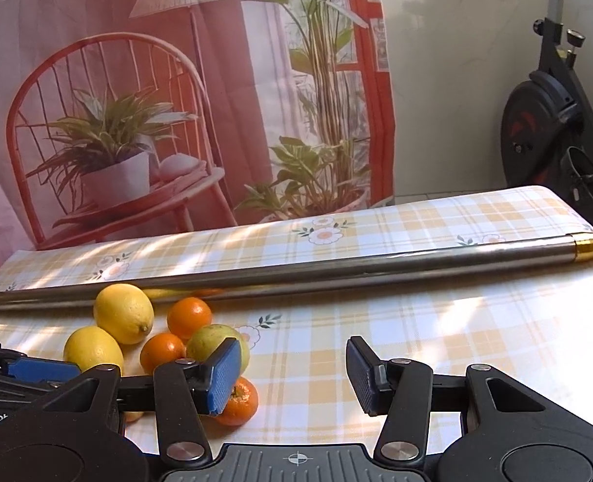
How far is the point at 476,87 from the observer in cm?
117.3

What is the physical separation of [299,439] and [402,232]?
0.851ft

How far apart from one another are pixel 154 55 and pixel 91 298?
477 mm

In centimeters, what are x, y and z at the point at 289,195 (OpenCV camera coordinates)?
(-1.6, -11.1, 89.2)

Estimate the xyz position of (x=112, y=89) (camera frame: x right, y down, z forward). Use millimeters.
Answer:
(-338, -285, 573)

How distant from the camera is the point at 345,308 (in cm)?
31.2

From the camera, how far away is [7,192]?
0.534 metres

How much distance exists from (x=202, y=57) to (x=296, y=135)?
290 millimetres

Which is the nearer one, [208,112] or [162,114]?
[162,114]

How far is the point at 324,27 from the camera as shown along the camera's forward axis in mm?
738

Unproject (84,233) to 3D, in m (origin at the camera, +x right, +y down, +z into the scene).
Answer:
(-0.431, -0.019, 0.653)

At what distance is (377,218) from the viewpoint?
43.6 centimetres

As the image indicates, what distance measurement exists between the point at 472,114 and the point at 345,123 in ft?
2.249

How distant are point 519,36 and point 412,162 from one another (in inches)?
27.44

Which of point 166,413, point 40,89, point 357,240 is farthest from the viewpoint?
point 40,89

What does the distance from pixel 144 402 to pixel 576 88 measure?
1.092 metres

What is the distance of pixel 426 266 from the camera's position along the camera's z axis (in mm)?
310

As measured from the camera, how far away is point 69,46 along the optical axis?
1.606ft

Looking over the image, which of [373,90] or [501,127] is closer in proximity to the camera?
[373,90]

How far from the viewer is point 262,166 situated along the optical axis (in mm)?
822

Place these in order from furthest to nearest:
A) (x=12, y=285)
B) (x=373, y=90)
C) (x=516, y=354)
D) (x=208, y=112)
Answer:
(x=373, y=90), (x=208, y=112), (x=12, y=285), (x=516, y=354)

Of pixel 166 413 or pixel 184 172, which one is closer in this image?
pixel 166 413

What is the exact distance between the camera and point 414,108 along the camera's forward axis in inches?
49.24
